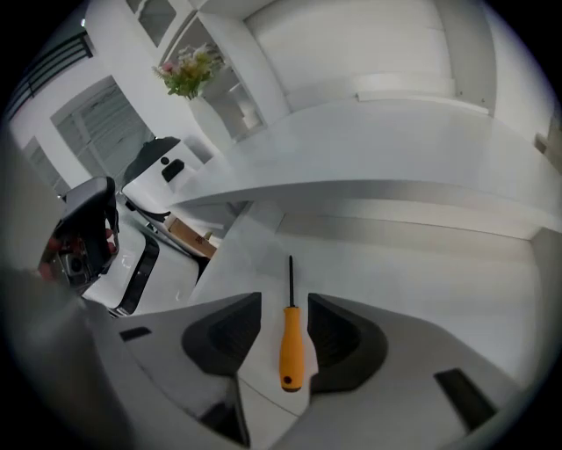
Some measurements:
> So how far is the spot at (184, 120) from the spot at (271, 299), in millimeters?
1278 millimeters.
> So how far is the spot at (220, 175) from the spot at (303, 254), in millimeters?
209 millimeters.
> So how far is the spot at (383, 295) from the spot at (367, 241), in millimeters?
77 millimeters.
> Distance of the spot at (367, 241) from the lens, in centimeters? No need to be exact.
17 centimeters.
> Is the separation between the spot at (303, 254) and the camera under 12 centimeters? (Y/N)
N.
